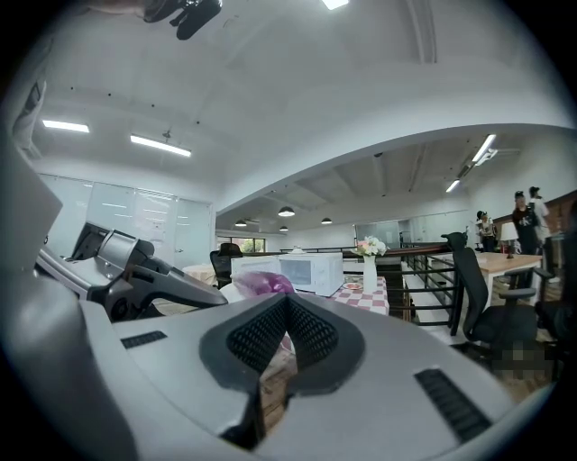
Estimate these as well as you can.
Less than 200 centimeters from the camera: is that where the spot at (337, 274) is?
Yes
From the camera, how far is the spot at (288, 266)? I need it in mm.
1007 millimeters
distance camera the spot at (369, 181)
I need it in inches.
160.4 inches
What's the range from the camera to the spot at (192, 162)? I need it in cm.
309.5 centimeters
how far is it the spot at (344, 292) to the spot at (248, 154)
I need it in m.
3.379 meters
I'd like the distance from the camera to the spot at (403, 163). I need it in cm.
293.5 centimeters
